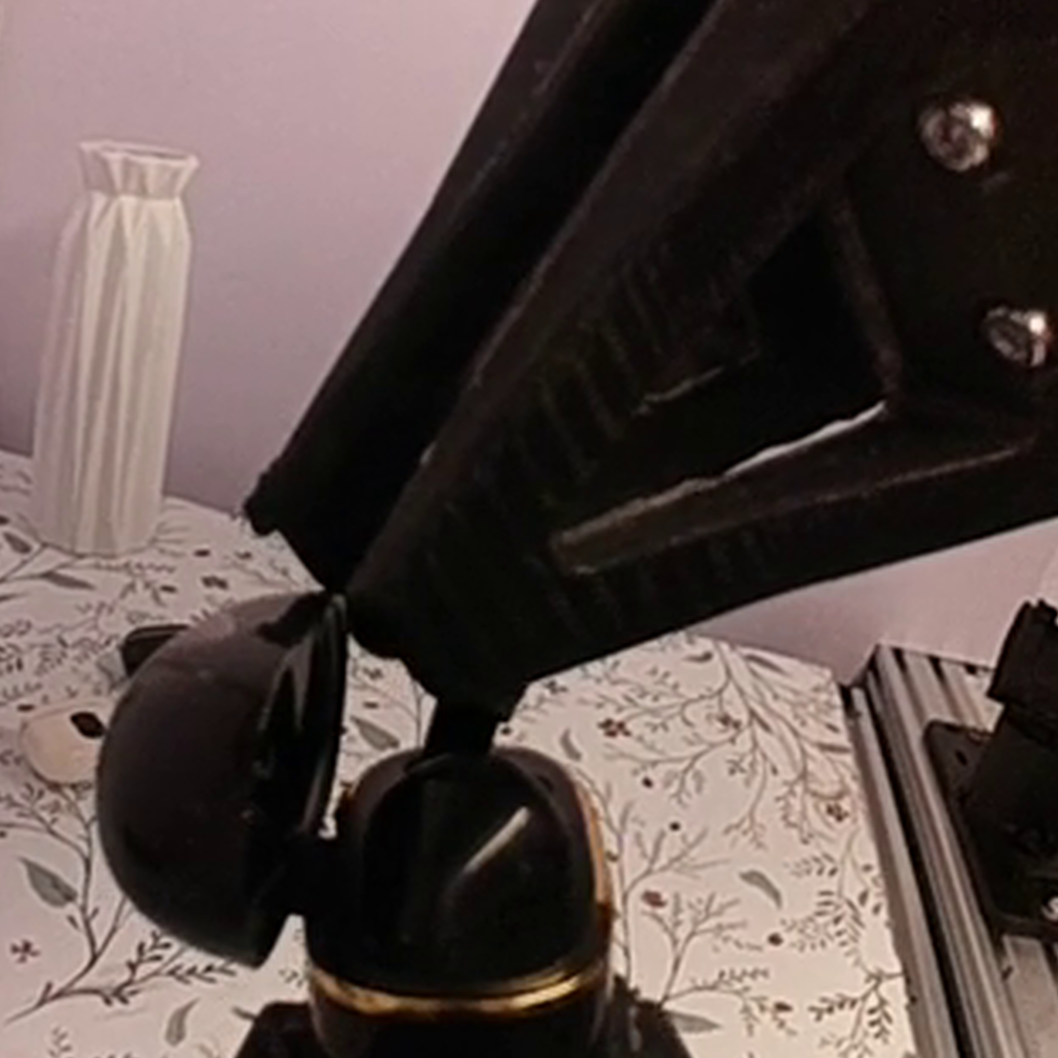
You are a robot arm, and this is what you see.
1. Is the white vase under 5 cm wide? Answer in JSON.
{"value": false}
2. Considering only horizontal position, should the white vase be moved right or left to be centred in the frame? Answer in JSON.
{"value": "right"}
